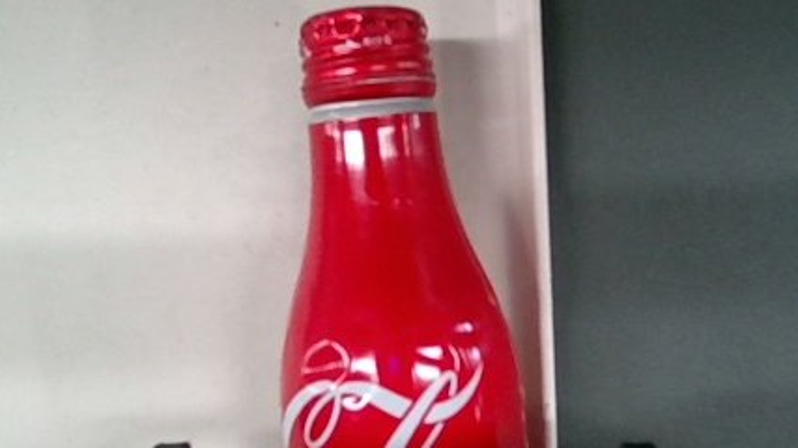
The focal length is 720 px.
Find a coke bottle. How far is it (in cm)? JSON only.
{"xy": [404, 432], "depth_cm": 14.0}
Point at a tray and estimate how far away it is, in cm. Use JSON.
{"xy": [71, 120], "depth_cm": 18.0}
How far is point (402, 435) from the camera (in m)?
0.140
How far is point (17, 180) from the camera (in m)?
0.180
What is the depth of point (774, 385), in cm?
18.5
